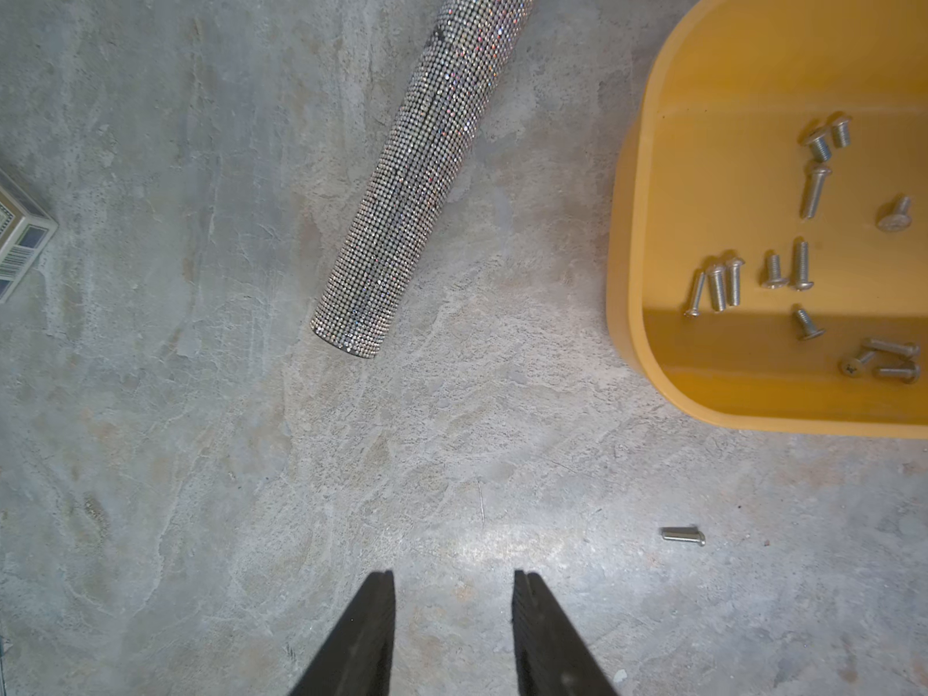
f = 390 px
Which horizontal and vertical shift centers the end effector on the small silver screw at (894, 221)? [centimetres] Right 22.7 cm and up 5.8 cm
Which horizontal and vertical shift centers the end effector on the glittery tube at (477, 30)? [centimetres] Right 0.8 cm and up 13.3 cm
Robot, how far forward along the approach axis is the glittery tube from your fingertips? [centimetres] Around 15.4 cm
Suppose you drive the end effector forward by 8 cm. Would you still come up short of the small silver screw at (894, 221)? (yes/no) Yes
